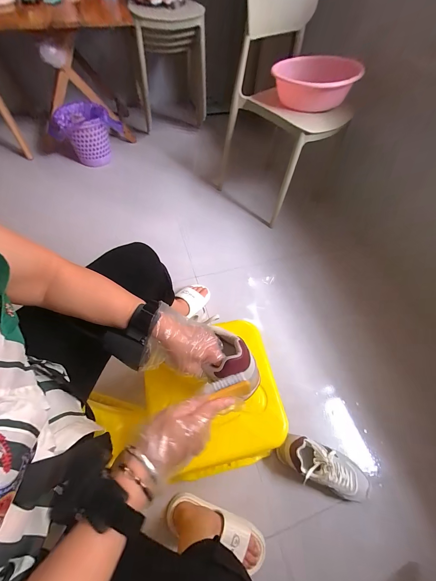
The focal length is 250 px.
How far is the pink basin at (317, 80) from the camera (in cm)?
89.6
